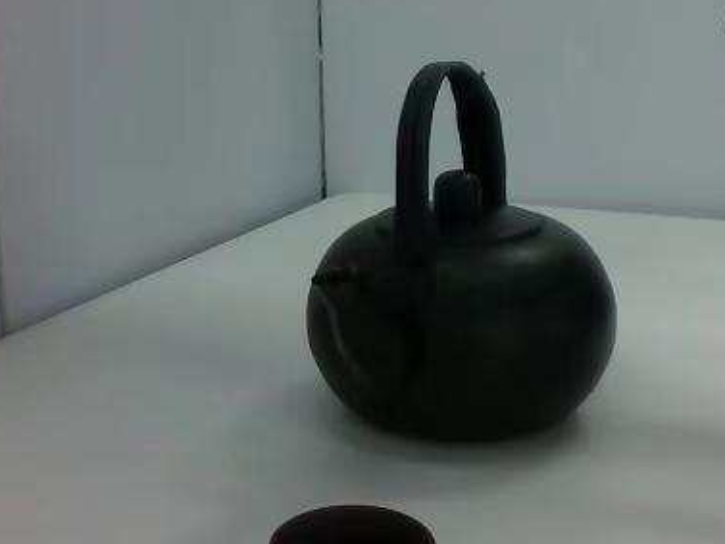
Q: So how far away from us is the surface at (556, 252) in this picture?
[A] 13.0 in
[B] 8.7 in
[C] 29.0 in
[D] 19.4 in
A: D
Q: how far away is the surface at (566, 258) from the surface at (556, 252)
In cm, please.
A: 0.5 cm.
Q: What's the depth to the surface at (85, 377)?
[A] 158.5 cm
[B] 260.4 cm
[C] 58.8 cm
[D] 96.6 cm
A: C
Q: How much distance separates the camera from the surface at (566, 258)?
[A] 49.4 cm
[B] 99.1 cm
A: A
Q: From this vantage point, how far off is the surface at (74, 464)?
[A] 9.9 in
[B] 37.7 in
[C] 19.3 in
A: C
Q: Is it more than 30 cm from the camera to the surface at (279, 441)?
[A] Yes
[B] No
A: A
